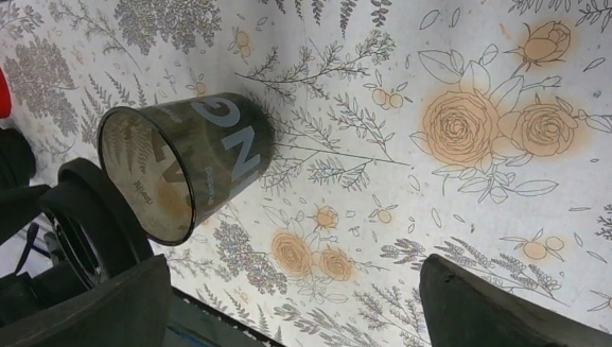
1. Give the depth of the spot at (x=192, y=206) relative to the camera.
254 mm
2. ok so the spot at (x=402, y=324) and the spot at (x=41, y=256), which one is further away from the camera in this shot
the spot at (x=41, y=256)
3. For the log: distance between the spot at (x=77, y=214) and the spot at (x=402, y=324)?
224 mm
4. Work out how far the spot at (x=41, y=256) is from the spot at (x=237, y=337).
425 mm
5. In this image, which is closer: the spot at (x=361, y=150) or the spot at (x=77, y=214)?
the spot at (x=77, y=214)
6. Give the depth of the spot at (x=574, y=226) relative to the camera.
230 mm
